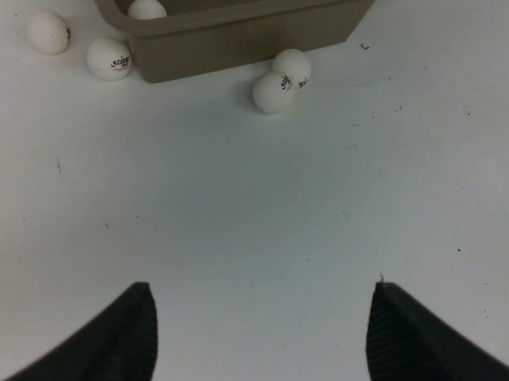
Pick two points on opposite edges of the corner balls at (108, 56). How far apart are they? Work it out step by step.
True span ≈ 4.1 cm
Endpoints: (106, 37), (112, 81)
Span in pixels = √((112 − 106)² + (81 − 37)²) = 44 px
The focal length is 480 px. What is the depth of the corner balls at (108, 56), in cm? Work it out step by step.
Distance from the camera = focal length × true span / span in pixels = 480 × 4.1 / 44 = 44.7 cm
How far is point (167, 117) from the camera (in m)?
0.445
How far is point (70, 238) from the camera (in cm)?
36.2
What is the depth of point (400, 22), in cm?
59.3
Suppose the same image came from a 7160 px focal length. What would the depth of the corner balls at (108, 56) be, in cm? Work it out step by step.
Distance from the camera = focal length × true span / span in pixels = 7160 × 4.1 / 44 = 667.2 cm
